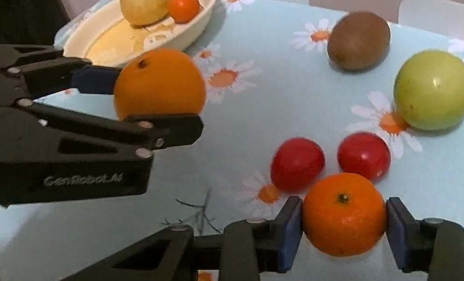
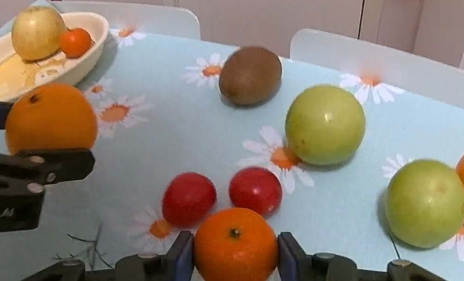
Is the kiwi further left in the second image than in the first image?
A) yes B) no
A
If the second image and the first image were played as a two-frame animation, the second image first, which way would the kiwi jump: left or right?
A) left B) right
B
